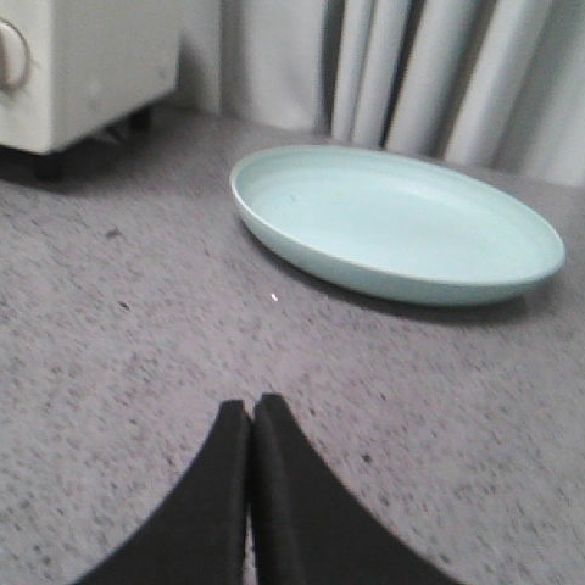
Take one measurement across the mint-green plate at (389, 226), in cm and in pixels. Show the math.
Real size ≈ 19.0 cm
Edge pixels: (231, 185), (557, 270)
Size in pixels = √((557 - 231)² + (270 - 185)²) = 337 px
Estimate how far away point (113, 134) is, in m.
0.481
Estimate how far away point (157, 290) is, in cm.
29.2
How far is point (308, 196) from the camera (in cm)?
42.0
